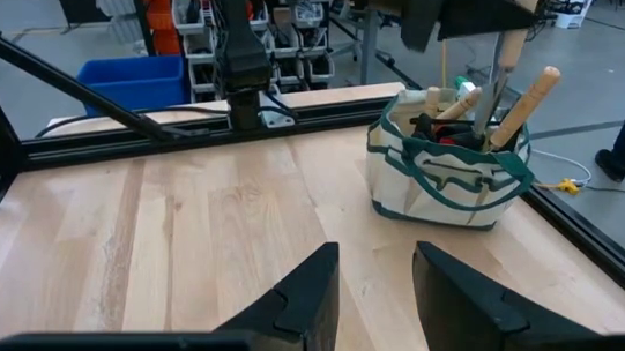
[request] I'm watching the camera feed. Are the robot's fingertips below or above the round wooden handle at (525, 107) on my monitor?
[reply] Below
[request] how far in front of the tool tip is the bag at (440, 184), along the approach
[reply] 309 mm
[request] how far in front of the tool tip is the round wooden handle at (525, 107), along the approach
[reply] 268 mm
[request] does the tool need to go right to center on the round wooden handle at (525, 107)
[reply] Yes
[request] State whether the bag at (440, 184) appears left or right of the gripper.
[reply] Right
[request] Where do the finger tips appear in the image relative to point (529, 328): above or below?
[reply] Above
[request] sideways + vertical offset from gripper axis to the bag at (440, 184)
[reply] 106 mm right / 86 mm down
